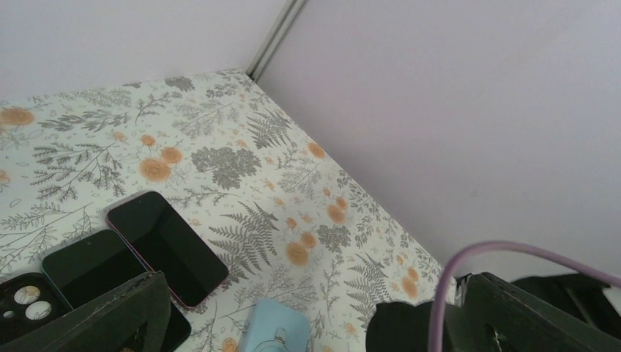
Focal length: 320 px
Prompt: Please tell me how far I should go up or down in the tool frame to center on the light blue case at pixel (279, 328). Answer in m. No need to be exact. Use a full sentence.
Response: The TCP, moving up or down in gripper coordinates to center on the light blue case at pixel (279, 328), needs to go 0.26 m down.

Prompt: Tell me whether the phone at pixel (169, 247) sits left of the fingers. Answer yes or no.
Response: Yes

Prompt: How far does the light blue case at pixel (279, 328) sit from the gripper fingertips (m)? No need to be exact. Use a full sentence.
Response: The gap between the jaw tips and the light blue case at pixel (279, 328) is about 0.33 m.

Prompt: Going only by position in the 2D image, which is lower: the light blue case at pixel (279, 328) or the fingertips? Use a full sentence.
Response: In the 2D image, the light blue case at pixel (279, 328) appears lower than the fingertips.

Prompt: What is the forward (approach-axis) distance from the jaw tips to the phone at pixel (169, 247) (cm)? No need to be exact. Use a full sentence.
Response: To be level with the phone at pixel (169, 247), the gripper must still advance 23 cm.

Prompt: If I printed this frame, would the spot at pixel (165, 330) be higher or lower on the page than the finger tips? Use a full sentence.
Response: In the frame, the spot at pixel (165, 330) appears lower than the finger tips.

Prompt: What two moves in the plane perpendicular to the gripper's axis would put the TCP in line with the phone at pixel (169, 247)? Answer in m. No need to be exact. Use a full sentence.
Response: To center the phone at pixel (169, 247) on the tool axis, the gripper moves 0.17 m left and 0.16 m down.

